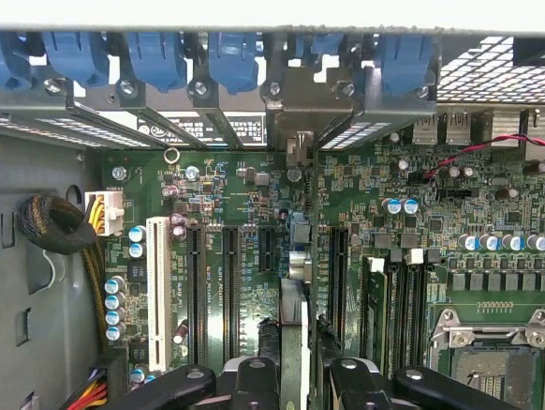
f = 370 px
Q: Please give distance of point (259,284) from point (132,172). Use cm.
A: 9.7 centimeters
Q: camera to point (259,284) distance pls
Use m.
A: 0.214 meters
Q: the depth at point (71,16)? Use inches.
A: 2.4 inches
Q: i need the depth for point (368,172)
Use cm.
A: 21.2 centimeters
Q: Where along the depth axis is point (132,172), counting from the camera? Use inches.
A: 8.3 inches
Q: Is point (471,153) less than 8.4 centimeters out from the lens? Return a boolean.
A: False
